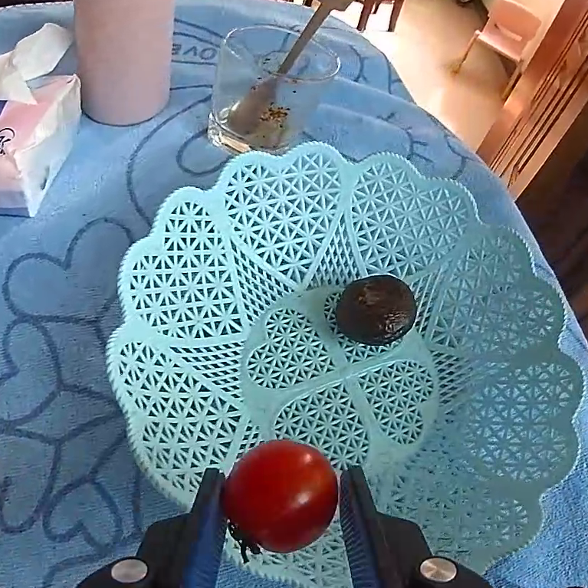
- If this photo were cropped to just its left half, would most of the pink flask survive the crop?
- Yes.
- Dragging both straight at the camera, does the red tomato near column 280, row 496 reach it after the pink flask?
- No.
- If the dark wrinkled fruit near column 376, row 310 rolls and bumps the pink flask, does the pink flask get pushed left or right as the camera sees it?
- Left.
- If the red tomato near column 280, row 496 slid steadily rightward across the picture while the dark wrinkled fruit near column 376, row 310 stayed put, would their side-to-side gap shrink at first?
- Yes.
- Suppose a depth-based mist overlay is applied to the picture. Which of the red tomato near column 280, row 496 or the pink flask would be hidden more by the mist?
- The pink flask.
